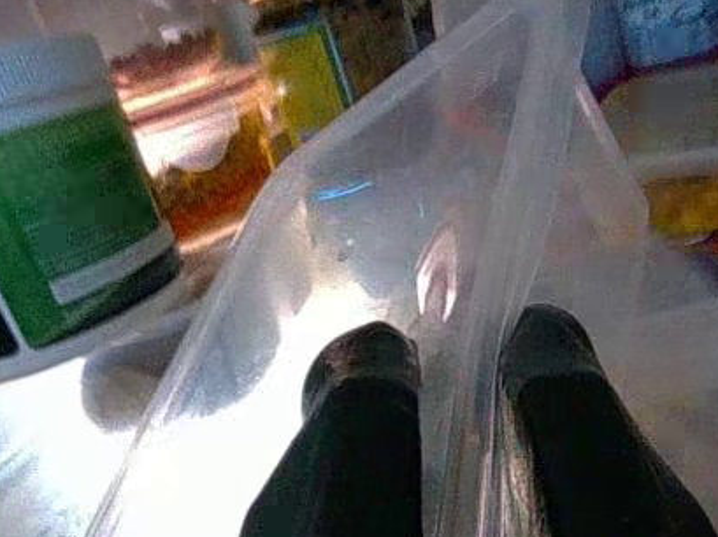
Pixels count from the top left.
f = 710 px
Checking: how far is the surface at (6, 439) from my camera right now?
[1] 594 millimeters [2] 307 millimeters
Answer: [2] 307 millimeters
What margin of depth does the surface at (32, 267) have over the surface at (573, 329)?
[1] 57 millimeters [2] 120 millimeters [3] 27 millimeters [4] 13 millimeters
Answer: [2] 120 millimeters
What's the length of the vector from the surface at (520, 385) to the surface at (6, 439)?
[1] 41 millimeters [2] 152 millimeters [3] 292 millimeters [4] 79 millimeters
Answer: [3] 292 millimeters
